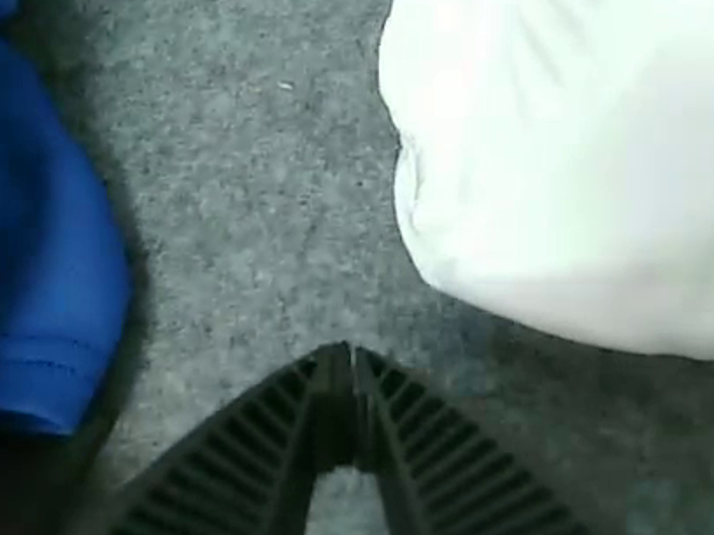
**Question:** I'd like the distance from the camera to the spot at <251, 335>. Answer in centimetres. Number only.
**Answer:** 17.1

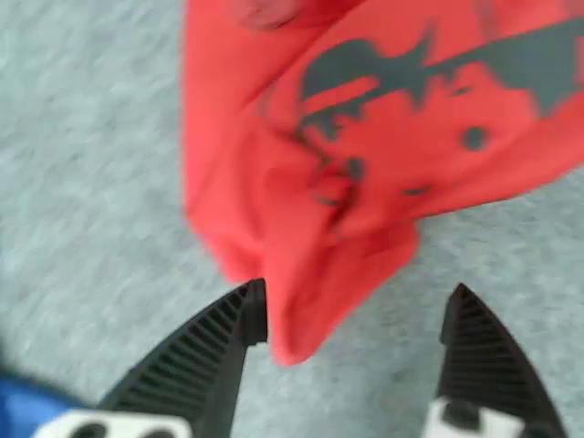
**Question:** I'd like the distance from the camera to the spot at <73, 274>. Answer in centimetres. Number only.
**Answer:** 24.2

